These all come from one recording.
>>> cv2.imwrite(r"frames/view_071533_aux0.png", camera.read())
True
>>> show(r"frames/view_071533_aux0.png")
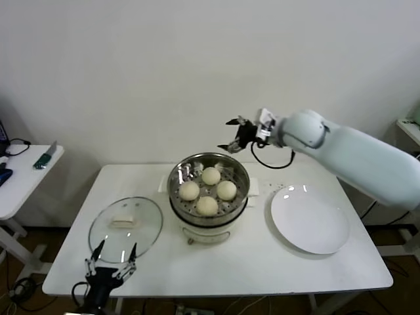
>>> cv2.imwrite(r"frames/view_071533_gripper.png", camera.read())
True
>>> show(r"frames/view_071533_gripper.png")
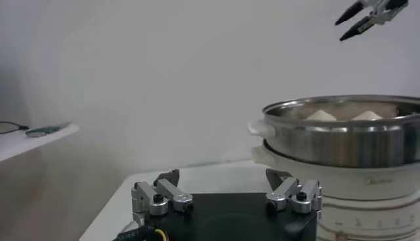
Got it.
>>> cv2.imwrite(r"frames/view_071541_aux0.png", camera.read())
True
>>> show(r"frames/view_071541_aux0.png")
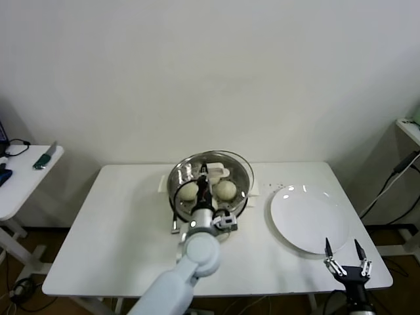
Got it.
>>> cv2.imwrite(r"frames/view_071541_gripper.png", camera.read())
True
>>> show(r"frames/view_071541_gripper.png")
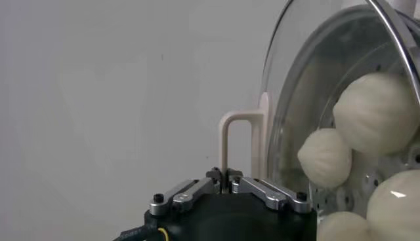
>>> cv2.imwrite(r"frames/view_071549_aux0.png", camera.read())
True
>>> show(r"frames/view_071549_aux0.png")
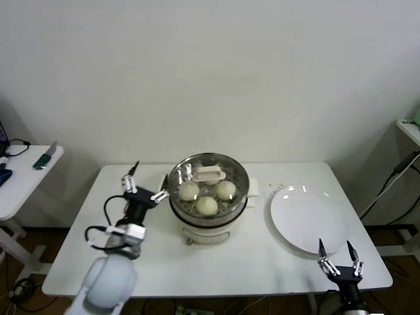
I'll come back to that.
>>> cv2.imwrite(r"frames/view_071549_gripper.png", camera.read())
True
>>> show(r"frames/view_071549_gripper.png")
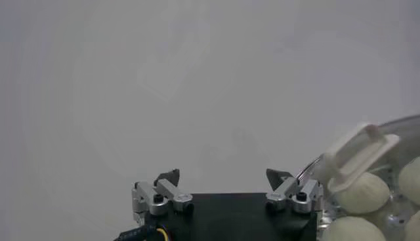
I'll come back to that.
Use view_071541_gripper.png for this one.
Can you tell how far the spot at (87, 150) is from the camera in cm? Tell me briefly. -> It's about 53.9 centimetres away.
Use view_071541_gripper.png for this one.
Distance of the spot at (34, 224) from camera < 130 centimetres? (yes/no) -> yes
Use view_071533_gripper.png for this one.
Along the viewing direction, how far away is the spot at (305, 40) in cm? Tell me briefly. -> About 70.1 centimetres.
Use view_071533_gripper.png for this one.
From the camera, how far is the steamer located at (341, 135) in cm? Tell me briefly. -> Estimated at 31.1 centimetres.
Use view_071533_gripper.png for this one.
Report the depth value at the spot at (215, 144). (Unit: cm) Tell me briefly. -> 76.2 centimetres.
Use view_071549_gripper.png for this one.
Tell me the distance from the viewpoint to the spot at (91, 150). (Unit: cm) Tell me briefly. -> About 58.1 centimetres from the camera.
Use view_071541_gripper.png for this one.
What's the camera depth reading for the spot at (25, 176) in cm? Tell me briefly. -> 55.1 centimetres, roughly.
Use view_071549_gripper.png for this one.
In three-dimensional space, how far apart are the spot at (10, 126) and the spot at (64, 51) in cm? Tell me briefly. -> Roughly 24.8 centimetres in a straight line.
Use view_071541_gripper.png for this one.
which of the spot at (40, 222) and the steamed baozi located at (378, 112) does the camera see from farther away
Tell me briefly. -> the spot at (40, 222)
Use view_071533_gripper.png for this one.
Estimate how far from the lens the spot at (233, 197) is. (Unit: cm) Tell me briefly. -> Somewhere near 17.3 centimetres.
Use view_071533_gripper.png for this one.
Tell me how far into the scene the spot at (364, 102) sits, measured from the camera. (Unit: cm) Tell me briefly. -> The depth is 50.6 centimetres.
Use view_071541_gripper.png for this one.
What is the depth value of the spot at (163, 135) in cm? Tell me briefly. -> It's about 52.7 centimetres away.
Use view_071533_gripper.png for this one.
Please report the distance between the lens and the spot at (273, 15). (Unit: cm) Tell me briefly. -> Roughly 68.1 centimetres from the viewpoint.
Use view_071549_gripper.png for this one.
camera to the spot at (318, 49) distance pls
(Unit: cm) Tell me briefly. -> 61.5 centimetres or so.
